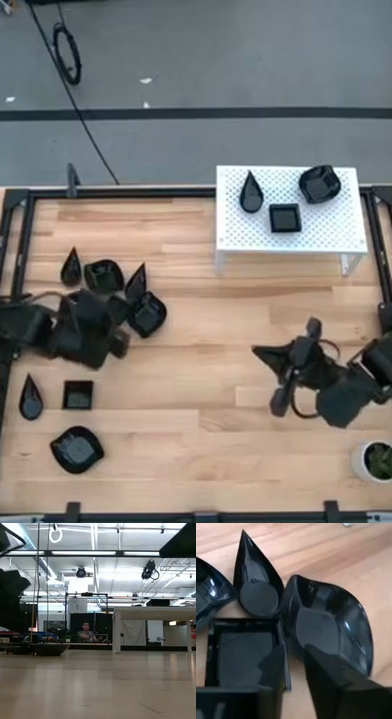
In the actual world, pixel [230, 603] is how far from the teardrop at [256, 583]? 3.4 centimetres
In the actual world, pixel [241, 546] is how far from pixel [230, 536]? 4.7 centimetres
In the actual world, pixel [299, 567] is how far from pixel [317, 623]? 7.7 centimetres
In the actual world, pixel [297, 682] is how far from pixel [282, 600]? 7.7 centimetres
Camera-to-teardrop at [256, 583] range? 17.9 centimetres
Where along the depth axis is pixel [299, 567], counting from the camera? 21.4 centimetres
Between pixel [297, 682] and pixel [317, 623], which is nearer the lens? pixel [297, 682]
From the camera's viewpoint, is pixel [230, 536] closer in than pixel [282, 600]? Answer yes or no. no
